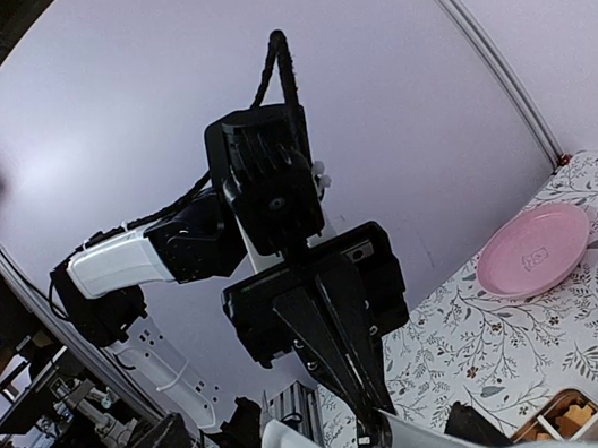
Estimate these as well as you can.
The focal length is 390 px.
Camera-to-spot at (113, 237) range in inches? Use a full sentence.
From where the picture was taken, the spot at (113, 237) is about 15 in away.
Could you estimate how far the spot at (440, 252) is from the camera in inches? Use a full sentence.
The spot at (440, 252) sits 29 in from the camera.
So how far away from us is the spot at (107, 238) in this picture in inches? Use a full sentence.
Relative to the camera, the spot at (107, 238) sits at a depth of 16 in.
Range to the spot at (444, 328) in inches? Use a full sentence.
The range from the camera to the spot at (444, 328) is 22 in.
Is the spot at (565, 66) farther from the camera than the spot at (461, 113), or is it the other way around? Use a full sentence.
Between the spot at (565, 66) and the spot at (461, 113), the object deeper in the scene is the spot at (461, 113).
